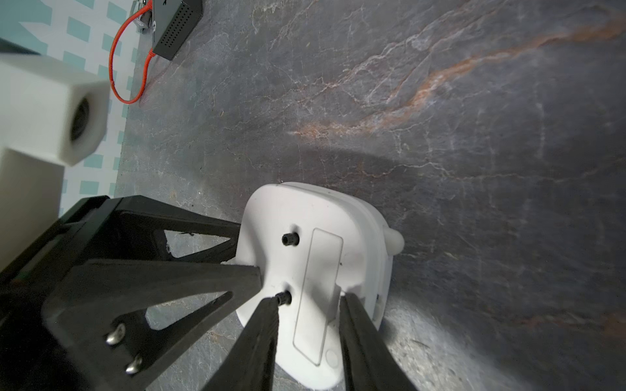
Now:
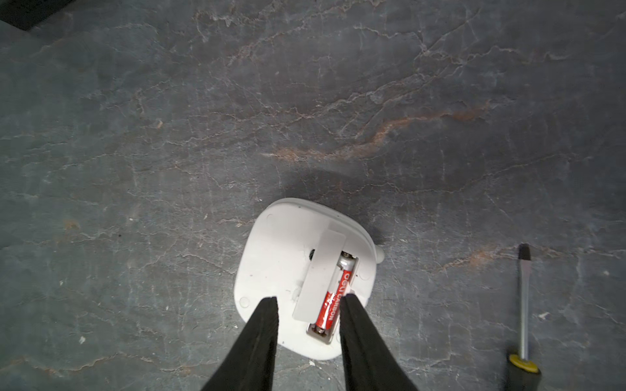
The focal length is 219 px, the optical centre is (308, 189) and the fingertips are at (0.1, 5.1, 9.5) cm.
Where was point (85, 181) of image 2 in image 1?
[182, 162]
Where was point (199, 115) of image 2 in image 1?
[246, 100]
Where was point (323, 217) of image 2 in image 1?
[308, 196]
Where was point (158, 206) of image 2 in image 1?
[214, 183]
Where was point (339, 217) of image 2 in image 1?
[332, 196]
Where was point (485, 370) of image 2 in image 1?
out of view
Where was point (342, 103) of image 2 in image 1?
[373, 60]
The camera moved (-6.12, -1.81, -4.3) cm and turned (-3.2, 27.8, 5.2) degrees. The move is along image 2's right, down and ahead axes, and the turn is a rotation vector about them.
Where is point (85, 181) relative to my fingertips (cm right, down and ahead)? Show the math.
Match in image 1: (182, 162)
Lens distortion: small
Without the rotation = (182, 162) rotated by (3.2, -27.8, -5.2) degrees = (-47, 154)
Disparity in x = -47 - 85 = -132 px
Pixels from centre = -47 - 308 = -355 px
Depth = (focal length * move right - pixels from centre * move ahead) / disparity = (219 * (-6.12) - (-355) * (-4.3)) / (-132) = (-1340.28 - 1526.5) / (-132) = -2866.78 / (-132) = 21.7 cm
Right of the camera = (x - centre x) * depth / focal length = (85 - 308) * 21.7 / 219 = -22.1 cm
Down from the camera = (y - centre y) * depth / focal length = (181 - 189) * 21.7 / 219 = -0.8 cm
From the fingertips = (right, down, depth) - fingertips = (-22.1, -0.8, 21.7) - (0.1, 5.1, 9.5) = (-22.2, -5.9, 12.2) cm
Between the fingers? no
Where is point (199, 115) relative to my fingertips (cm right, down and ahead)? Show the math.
Match in image 1: (246, 100)
Lens distortion: small
Without the rotation = (246, 100) rotated by (3.2, -27.8, -5.2) degrees = (81, 65)
Disparity in x = 81 - 199 = -118 px
Pixels from centre = 81 - 308 = -227 px
Depth = (focal length * move right - pixels from centre * move ahead) / disparity = (219 * (-6.12) - (-227) * (-4.3)) / (-118) = (-1340.28 - 976.1) / (-118) = -2316.38 / (-118) = 19.6 cm
Right of the camera ≈ -9.8 cm
Down from the camera ≈ -6.2 cm
From the fingertips = (right, down, depth) - fingertips = (-9.8, -6.2, 19.6) - (0.1, 5.1, 9.5) = (-9.9, -11.3, 10.1) cm
Between the fingers? no
